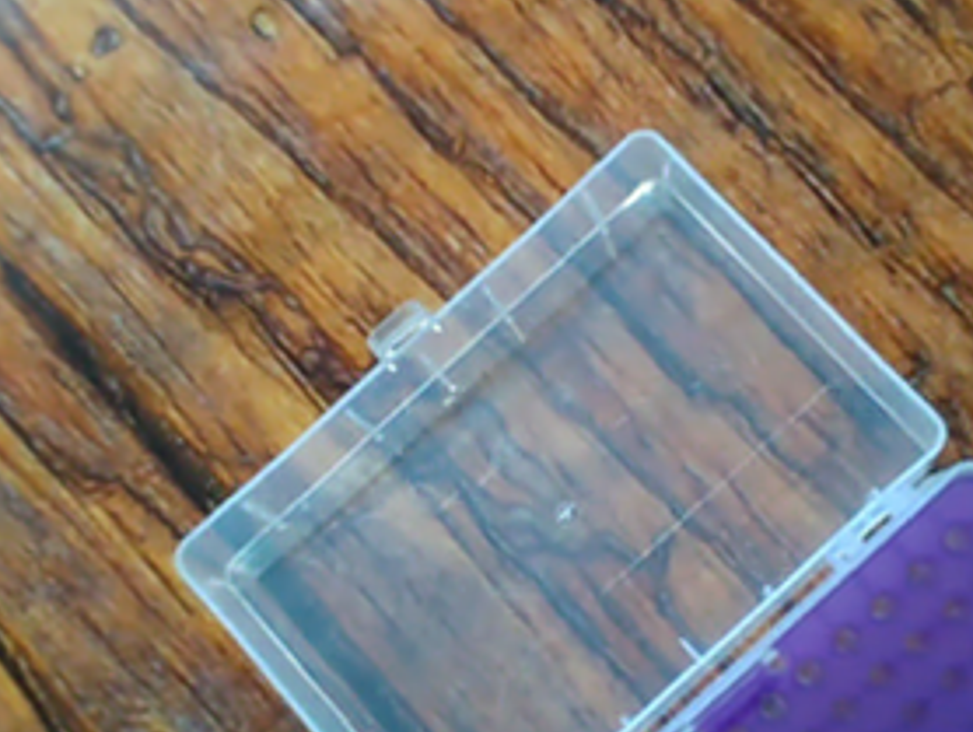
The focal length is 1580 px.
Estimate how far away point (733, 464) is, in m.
0.326
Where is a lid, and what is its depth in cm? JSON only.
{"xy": [509, 551], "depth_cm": 32.5}
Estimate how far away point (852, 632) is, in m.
0.282
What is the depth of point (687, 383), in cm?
32.6
